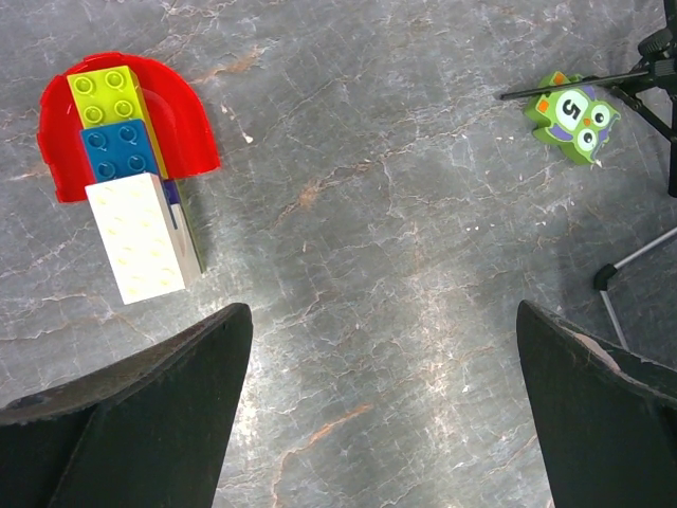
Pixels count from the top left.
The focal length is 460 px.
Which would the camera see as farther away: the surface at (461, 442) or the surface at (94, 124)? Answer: surface at (461, 442)
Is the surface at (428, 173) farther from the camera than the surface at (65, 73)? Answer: yep
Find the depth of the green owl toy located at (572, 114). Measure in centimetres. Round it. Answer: 34
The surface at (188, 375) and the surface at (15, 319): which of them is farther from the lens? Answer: surface at (15, 319)
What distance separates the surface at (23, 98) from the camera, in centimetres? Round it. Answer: 31
